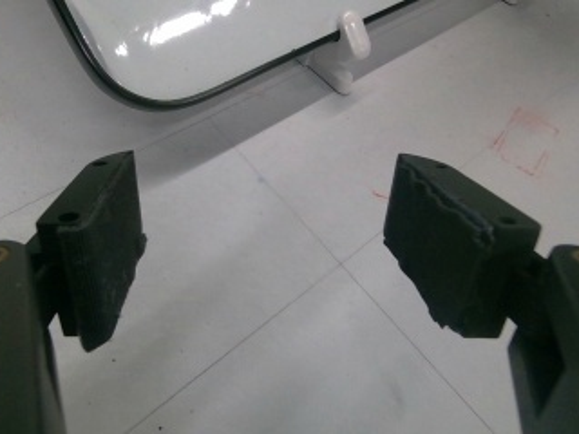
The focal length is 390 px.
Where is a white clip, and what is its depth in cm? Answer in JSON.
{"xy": [330, 58], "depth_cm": 19.7}
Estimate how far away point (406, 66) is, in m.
0.23
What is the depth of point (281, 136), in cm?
18.9
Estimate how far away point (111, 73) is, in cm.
13.7
